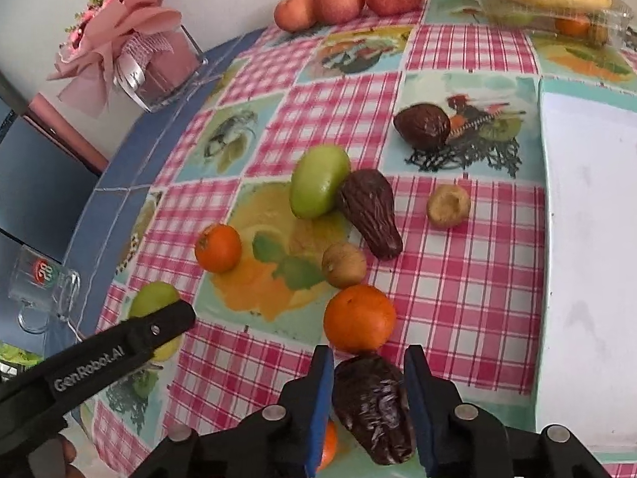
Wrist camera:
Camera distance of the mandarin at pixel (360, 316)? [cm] 14.0 cm
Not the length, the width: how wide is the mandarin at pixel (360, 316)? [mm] 36 mm
